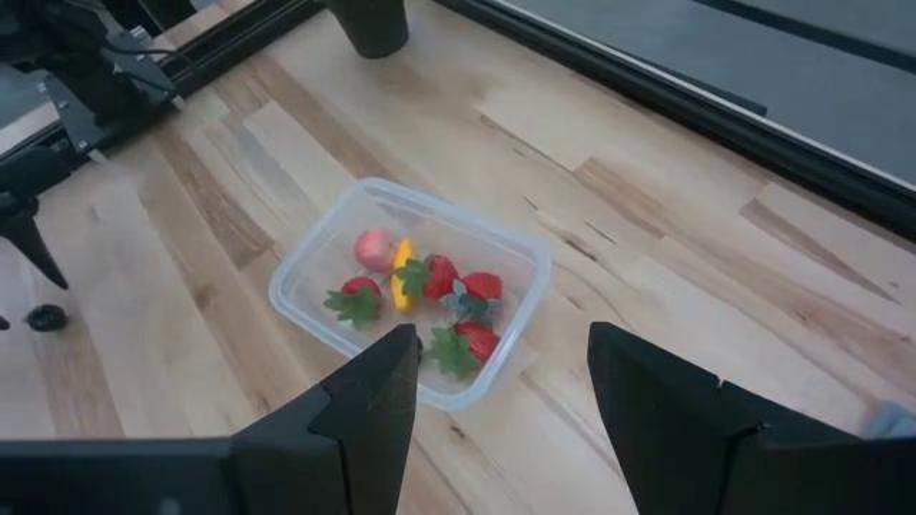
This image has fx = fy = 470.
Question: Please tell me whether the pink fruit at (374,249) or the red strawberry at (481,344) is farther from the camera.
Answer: pink fruit

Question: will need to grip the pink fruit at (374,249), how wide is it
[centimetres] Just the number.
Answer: 3.0

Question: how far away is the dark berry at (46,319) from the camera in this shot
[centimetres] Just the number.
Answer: 40.4

